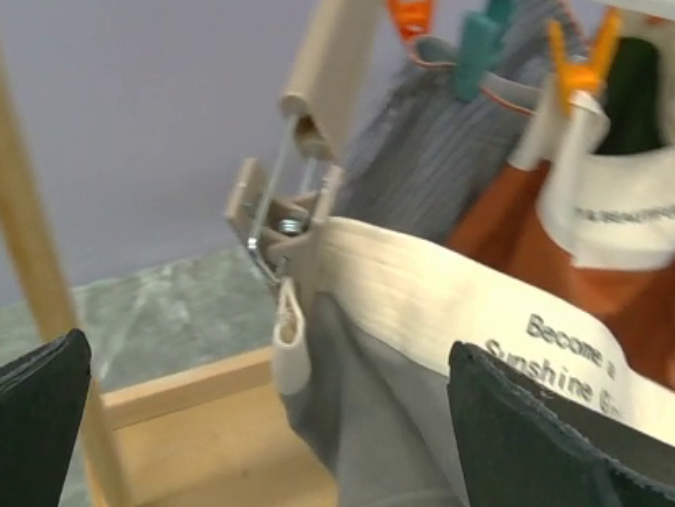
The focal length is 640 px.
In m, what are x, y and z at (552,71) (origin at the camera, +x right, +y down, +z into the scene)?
(0.116, -0.098, 0.358)

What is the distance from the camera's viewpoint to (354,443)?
222mm

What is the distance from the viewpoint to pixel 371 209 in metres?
0.44

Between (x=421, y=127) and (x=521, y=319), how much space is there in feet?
0.68

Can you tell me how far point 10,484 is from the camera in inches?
4.12

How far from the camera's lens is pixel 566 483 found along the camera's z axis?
8.7 cm

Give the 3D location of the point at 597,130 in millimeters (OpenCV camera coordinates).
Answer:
(142, -67, 364)

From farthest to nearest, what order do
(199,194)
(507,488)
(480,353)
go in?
(199,194) → (480,353) → (507,488)

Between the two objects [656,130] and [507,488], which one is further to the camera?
[656,130]

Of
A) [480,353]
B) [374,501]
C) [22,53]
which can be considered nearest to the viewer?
[480,353]

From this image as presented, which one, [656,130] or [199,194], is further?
[199,194]

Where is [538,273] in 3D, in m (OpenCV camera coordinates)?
(0.129, 0.013, 0.423)

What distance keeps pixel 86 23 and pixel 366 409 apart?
441 mm

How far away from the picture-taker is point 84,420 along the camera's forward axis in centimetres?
34.5

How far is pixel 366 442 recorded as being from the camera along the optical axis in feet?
0.72

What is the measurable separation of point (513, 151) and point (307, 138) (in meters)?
0.23

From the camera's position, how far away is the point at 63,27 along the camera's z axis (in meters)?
0.51

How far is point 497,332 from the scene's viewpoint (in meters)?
0.19

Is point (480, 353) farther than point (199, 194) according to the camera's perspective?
No

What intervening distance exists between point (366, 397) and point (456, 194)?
0.22 meters

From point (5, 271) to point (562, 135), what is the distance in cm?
56.5

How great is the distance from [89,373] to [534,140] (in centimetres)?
30.1

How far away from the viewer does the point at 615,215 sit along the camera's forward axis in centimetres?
42.1
